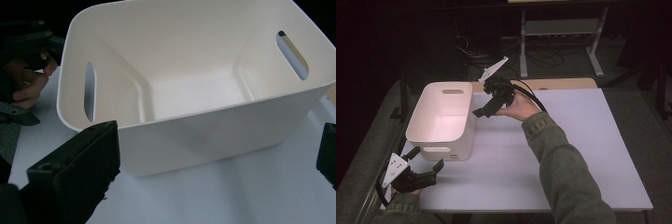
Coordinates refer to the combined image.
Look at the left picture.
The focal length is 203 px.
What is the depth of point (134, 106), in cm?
33.0
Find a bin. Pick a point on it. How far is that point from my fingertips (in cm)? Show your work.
Where the fingertips would meet: pixel (213, 127), depth ≈ 11.2 cm
Bin: pixel (196, 93), depth ≈ 35.1 cm
Forward = object depth - fingertip depth = 35.1 - 11.2 = 23.9 cm
Right of the fingertips ≈ -1.0 cm
Down from the fingertips ≈ -4.1 cm
Straight-line distance = √(forward² + right² + down²) = √(23.9² + (-1.0)² + (-4.1)²) = 24.3 cm
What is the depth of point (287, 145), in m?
0.301
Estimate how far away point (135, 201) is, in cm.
25.9
